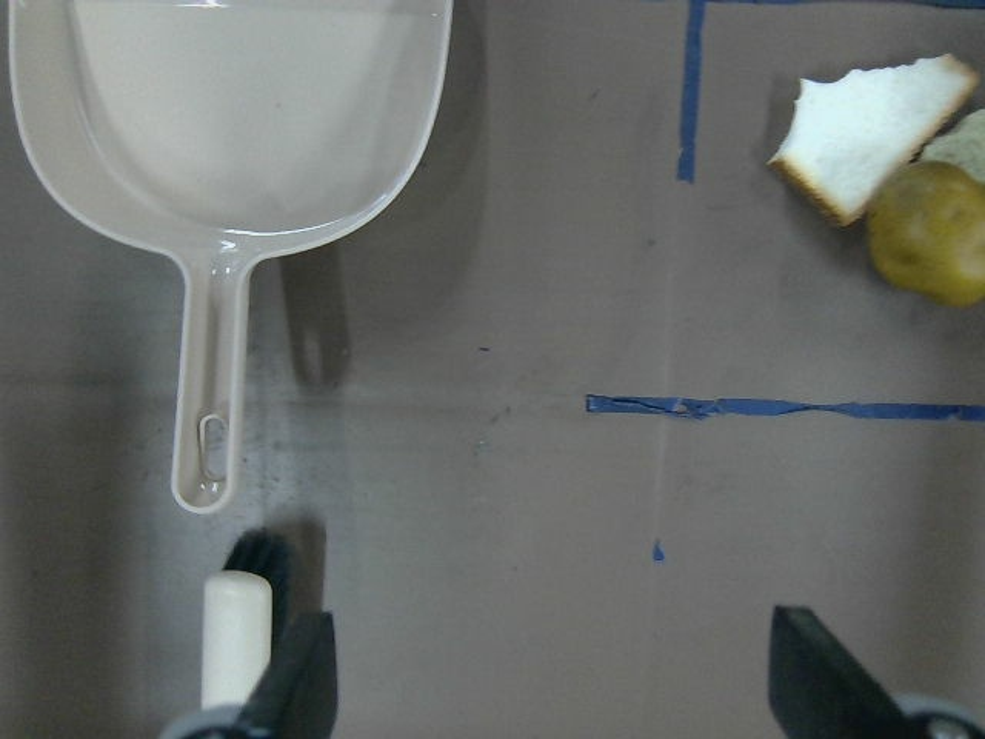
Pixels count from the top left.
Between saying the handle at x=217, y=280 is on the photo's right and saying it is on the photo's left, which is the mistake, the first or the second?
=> the first
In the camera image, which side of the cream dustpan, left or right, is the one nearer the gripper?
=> right
